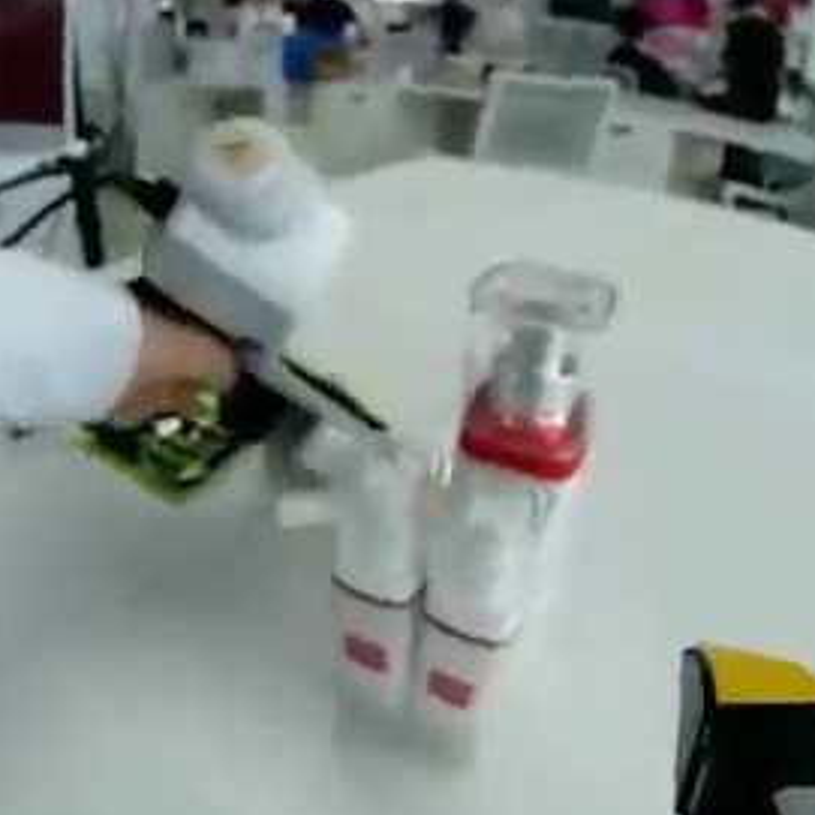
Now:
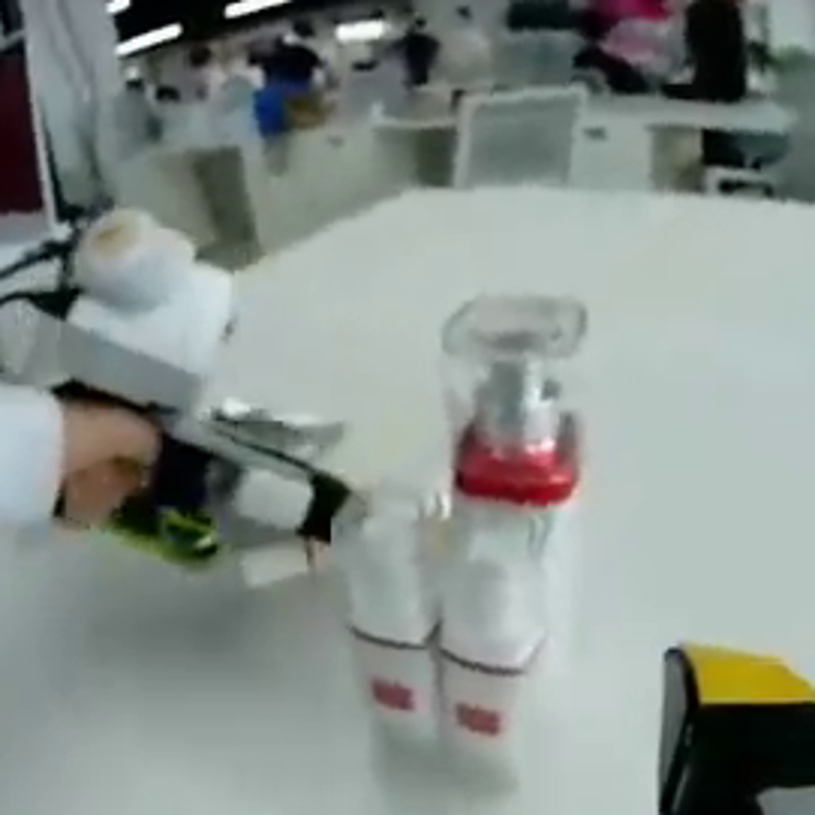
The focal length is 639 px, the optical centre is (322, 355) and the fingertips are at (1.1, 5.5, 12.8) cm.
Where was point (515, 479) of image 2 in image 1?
[520, 449]
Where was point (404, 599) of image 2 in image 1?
[393, 556]
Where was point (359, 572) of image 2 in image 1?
[352, 523]
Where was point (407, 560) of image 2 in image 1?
[404, 516]
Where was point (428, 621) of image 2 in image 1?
[414, 581]
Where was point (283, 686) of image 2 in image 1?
[260, 631]
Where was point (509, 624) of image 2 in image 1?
[499, 594]
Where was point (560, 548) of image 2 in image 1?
[559, 524]
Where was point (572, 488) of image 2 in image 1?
[576, 467]
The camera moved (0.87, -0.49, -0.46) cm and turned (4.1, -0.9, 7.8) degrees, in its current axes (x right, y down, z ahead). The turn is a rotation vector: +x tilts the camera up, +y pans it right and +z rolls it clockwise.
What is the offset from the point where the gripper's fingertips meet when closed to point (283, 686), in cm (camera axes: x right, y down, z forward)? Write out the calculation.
Match in image 1: (260, 631)
Lens distortion: too large to triangulate
Depth by eye ≈ 25.6 cm
Right of the camera ≈ -1.7 cm
Down from the camera ≈ 14.7 cm
Offset = (right, down, depth) − fingertips = (-1.7, 14.7, 25.6) − (1.1, 5.5, 12.8) = (-2.8, 9.2, 12.8) cm
Would closing now pinch that exact spot? no
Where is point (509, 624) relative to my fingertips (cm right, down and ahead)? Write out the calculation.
Match in image 1: (499, 594)
Lens distortion: noticeable, but triangulation still works here
Without the rotation = (499, 594) rotated by (-4.1, 0.9, -7.8) degrees = (550, 621)
Disparity in x = 550 − 509 = 41 px
Pixels from centre = 550 − 322 = 228 px
Depth = (focal length × move right − pixels from centre × move ahead) / disparity = (639 × 0.87 − 228 × (-0.46)) / 41 = (555.93 − (-104.88)) / 41 = 660.81 / 41 = 16.1 cm
Right of the camera ≈ 5.2 cm
Down from the camera ≈ 7.5 cm
Offset = (right, down, depth) − fingertips = (5.2, 7.5, 16.1) − (1.1, 5.5, 12.8) = (4.1, 2.0, 3.3) cm
Would closing now pinch that exact spot? no
